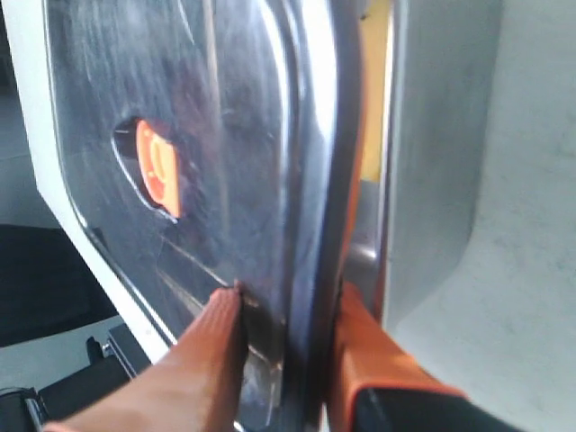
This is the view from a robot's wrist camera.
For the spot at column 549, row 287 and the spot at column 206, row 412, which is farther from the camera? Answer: spot at column 549, row 287
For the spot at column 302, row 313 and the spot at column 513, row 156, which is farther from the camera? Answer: spot at column 513, row 156
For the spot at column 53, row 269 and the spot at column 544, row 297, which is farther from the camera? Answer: spot at column 53, row 269
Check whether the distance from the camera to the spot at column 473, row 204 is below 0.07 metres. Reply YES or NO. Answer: NO.
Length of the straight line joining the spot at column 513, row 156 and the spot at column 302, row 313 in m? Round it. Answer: 0.08
